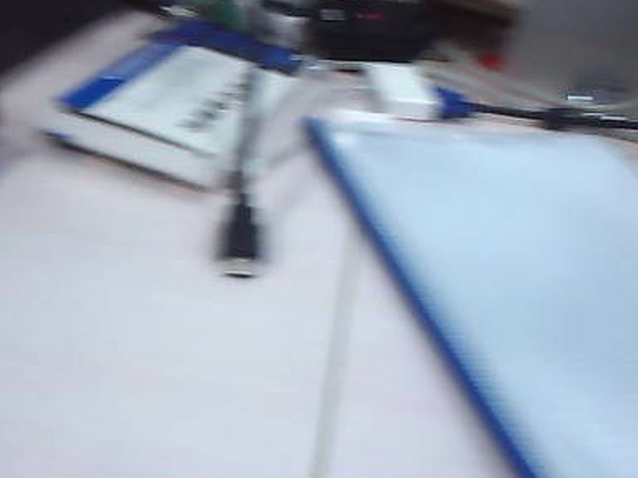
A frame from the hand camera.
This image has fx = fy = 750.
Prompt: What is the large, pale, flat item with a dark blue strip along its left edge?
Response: A file folder

Prompt: Which of pixel [302, 90] or the file bag at [602, 323] is the shorter distance from the camera?
Response: file bag at [602, 323]

Prompt: Checking: how far is the spot at [175, 107] from the file bag at [602, 323]? In m, please. Leave out the unit.
Response: 0.259

Prompt: Between pixel [222, 185] and the USB plug at [237, 243], which is nearer the lens?
Response: USB plug at [237, 243]

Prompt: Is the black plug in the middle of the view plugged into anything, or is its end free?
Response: Its end is free and not plugged into anything.

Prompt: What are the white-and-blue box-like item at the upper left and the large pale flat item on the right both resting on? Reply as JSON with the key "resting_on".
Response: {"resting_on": "a pale table or desk surface"}

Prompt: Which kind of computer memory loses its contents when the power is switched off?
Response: RAM (volatile memory)

